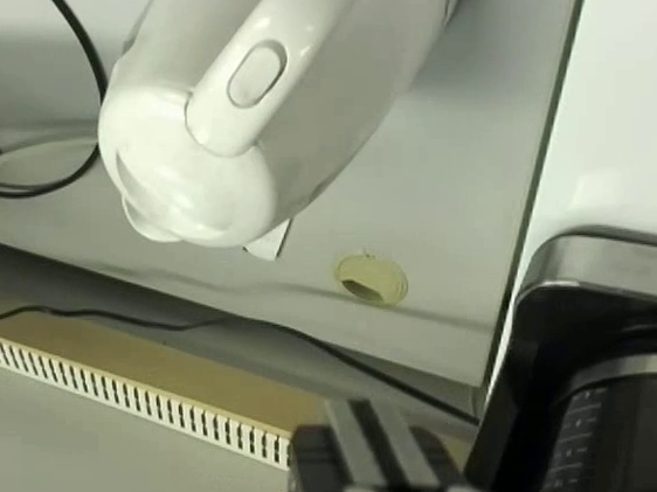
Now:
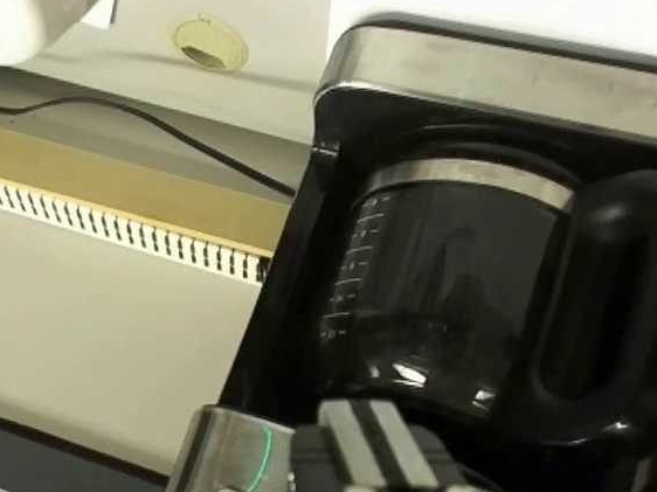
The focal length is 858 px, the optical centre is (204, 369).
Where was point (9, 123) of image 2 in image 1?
[167, 341]
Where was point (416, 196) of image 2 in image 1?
[634, 388]
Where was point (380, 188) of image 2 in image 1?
[587, 384]
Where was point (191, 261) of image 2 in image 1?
hidden
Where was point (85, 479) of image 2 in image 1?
out of view
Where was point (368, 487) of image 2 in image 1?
on the gripper
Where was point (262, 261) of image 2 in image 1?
hidden
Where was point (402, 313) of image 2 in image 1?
out of view
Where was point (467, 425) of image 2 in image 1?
out of view
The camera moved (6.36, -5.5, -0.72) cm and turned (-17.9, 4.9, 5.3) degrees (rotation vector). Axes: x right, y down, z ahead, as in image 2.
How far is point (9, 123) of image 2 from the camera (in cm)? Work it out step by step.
In image 1: (167, 341)
Lens distortion: small
With the camera's turn undone = (167, 341) rotated by (17.9, -4.9, -5.3) degrees = (72, 67)
Shift in x = 72 - 9 = 63 px
Pixels from centre = 72 - 204 = -132 px
Depth = (focal length * move right - pixels from centre * move ahead) / shift = (858 * 6.36 - (-132) * (-0.72)) / 63 = (5456.88 - 95.04) / 63 = 5361.84 / 63 = 85.1 cm
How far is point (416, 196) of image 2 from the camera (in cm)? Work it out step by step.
In image 1: (634, 388)
Lens distortion: small
With the camera's turn undone = (634, 388) rotated by (17.9, -4.9, -5.3) degrees = (551, 80)
Shift in x = 551 - 416 = 135 px
Pixels from centre = 551 - 204 = 347 px
Depth = (focal length * move right - pixels from centre * move ahead) / shift = (858 * 6.36 - 347 * (-0.72)) / 135 = (5456.88 - (-249.84)) / 135 = 5706.72 / 135 = 42.3 cm
